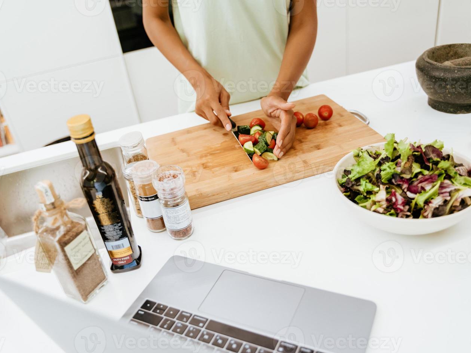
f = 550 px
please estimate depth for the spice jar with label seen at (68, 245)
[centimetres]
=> 78.4
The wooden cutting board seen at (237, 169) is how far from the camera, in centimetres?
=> 106.3
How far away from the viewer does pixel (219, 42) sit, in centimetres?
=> 133.0
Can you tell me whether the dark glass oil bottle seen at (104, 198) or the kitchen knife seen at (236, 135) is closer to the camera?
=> dark glass oil bottle
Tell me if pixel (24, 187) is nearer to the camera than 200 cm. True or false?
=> true
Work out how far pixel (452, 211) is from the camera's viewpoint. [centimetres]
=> 83.5
